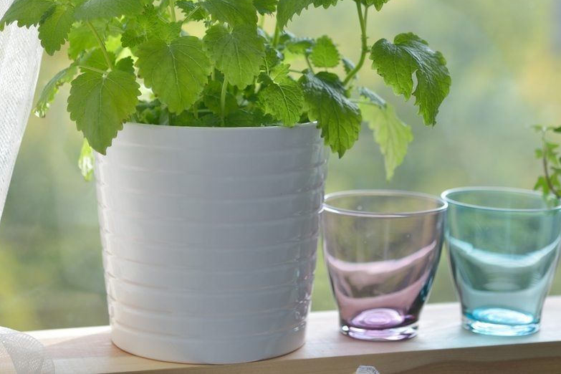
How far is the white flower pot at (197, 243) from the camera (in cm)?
130.8
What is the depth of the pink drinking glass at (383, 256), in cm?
137.7
